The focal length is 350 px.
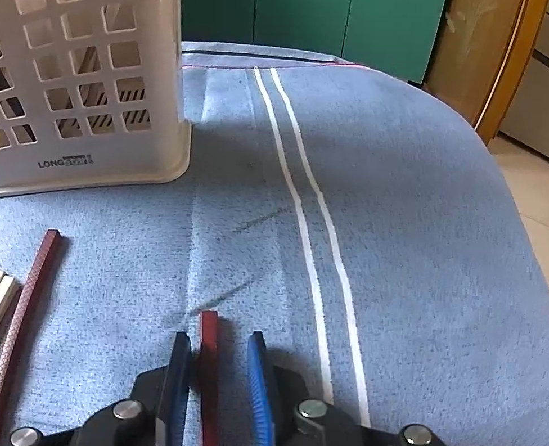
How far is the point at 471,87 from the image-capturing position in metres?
1.055

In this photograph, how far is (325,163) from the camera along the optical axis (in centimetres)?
20.4

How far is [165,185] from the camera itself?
178mm

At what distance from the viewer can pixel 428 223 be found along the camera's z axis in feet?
0.605

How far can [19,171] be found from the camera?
6.12 inches

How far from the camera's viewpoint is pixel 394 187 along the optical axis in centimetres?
19.9

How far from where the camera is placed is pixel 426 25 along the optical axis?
1.318m

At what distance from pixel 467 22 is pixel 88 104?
1.484m

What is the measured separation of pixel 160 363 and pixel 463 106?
1.366 metres

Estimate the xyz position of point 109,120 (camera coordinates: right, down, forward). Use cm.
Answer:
(-7.8, -5.2, 15.0)

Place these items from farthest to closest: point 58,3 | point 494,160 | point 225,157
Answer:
1. point 494,160
2. point 225,157
3. point 58,3

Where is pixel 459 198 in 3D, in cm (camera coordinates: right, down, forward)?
(12.2, -1.9, 20.4)

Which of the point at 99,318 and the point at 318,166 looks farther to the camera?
the point at 318,166

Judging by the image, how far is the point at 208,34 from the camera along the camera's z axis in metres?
1.532

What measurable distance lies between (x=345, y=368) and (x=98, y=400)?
0.312 feet

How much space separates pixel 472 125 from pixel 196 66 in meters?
1.097

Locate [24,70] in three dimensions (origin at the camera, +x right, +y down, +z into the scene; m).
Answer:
(-0.106, -0.072, 0.114)

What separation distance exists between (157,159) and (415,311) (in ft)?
0.481

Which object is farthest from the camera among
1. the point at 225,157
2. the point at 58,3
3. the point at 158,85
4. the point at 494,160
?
the point at 494,160

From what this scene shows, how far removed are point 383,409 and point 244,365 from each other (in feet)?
0.188

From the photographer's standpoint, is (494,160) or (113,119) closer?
(113,119)

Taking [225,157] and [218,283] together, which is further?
[225,157]

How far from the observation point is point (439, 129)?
253mm
